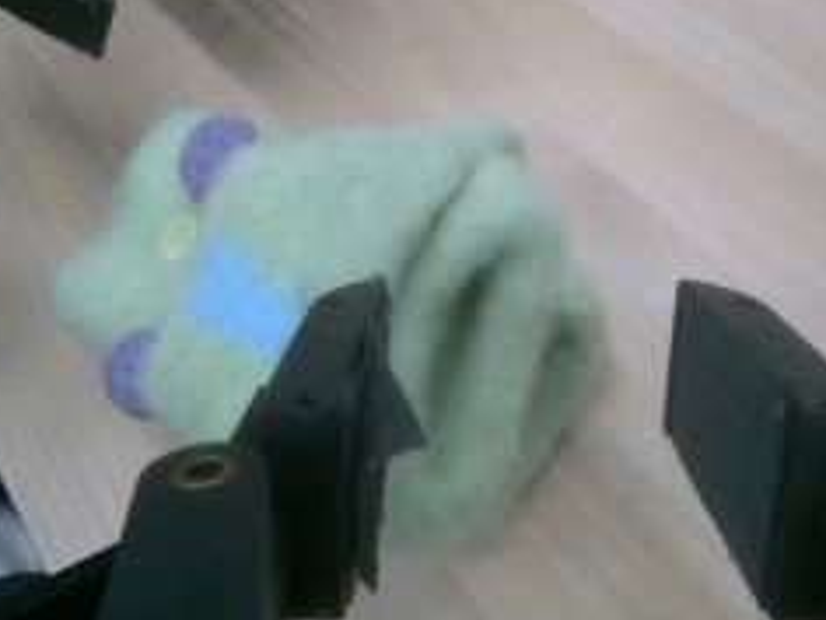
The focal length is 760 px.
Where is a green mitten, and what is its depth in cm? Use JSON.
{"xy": [264, 218], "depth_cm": 13.7}
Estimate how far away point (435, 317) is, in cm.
11.9
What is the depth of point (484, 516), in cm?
14.6
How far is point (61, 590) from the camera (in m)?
0.063
